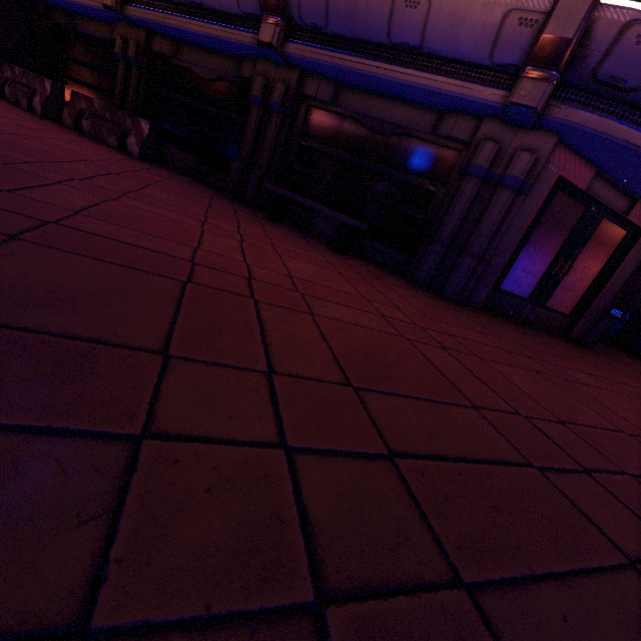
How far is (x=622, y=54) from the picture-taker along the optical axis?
402 centimetres

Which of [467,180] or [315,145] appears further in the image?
[315,145]

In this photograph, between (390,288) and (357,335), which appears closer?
(357,335)

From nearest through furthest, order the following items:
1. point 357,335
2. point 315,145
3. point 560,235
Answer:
point 357,335 → point 560,235 → point 315,145

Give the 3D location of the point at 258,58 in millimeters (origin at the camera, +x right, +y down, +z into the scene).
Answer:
(-1340, -5698, 6973)

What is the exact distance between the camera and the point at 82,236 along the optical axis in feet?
6.82

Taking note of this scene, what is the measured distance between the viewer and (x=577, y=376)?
13.2ft

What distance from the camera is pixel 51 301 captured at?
133 cm

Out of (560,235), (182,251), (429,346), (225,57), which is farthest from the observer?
(225,57)

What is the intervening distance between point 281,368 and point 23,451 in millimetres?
942

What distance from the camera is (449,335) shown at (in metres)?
3.43

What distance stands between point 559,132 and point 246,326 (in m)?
5.83

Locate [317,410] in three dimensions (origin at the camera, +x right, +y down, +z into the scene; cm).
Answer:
(-1, 38, 135)

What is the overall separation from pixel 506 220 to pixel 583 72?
2.05 metres

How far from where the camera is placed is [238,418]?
1132 mm

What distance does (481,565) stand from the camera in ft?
3.14

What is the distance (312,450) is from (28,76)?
39.7 ft

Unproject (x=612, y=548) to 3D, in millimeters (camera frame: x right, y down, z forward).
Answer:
(1145, 894, 1257)

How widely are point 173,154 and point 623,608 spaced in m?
10.5

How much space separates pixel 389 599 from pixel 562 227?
7.29 metres

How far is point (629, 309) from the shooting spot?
11.2m

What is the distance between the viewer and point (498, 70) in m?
4.84

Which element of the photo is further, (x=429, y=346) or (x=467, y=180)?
(x=467, y=180)
